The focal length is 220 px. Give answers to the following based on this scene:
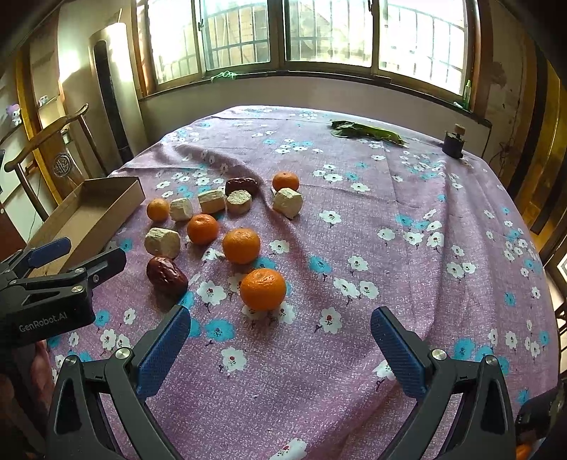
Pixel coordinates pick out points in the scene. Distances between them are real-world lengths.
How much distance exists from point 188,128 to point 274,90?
0.89 metres

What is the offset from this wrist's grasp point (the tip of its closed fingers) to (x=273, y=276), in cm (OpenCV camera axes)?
(-0.6, -1.2, 3.5)

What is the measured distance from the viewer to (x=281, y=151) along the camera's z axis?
38.3cm

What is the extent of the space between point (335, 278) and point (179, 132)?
1.863 feet

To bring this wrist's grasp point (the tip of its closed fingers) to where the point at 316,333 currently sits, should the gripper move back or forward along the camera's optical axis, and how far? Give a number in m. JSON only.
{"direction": "forward", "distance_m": 0.030}

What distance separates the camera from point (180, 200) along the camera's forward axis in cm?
24.4

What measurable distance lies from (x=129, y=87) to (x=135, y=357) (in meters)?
2.14

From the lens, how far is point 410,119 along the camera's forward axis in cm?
91.4

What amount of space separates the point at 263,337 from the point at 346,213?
0.559 ft

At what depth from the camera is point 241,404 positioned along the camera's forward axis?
0.400 ft

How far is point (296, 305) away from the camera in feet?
0.58

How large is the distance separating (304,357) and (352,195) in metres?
0.21

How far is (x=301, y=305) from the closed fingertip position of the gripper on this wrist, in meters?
0.05

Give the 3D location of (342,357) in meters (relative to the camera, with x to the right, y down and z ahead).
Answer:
(0.047, 0.085, 0.144)

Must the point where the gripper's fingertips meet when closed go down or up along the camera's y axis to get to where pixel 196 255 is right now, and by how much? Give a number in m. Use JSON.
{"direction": "up", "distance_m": 0.025}

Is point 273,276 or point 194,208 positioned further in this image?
point 194,208

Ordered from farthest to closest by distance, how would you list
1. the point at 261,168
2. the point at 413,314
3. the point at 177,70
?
1. the point at 177,70
2. the point at 261,168
3. the point at 413,314

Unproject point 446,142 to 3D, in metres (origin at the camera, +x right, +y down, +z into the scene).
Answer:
(0.439, -0.269, 0.403)

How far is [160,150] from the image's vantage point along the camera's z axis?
427 millimetres

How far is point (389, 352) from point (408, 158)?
427 mm

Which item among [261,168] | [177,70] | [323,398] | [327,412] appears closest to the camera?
[327,412]

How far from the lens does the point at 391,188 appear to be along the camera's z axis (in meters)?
0.29

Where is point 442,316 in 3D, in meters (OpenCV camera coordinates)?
(0.151, 0.068, 0.153)

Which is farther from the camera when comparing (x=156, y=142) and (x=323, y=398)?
(x=156, y=142)

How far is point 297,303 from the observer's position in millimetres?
179

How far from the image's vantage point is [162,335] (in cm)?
7.7

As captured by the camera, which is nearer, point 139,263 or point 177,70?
point 139,263
